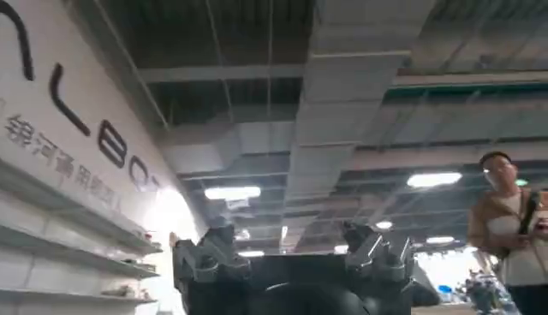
**How far apart are the spot at pixel x=75, y=26 and the spot at pixel x=306, y=123 in real space, point to point?**
Around 3.00 m.

**Identify whichever of the spot at pixel x=176, y=122 and the spot at pixel x=38, y=159 lies farther from the camera.**
The spot at pixel x=176, y=122, I'd say.

**Which is farther away in this picture, the spot at pixel x=252, y=100 or the spot at pixel x=75, y=26?**
The more distant is the spot at pixel x=252, y=100.

**If I'm looking through this camera, how far away is the spot at pixel x=306, y=123?**
It's about 4.26 m away.

**How far is the spot at pixel x=417, y=134 from me, looking through this camera?**
Estimated at 5.37 m.

**Looking at this photo, what's the depth of the spot at pixel x=32, y=43?**
2.38 m or so.

**So how far is the spot at pixel x=252, y=100 from the spot at pixel x=38, y=159?**
Straight line: 3.61 m.

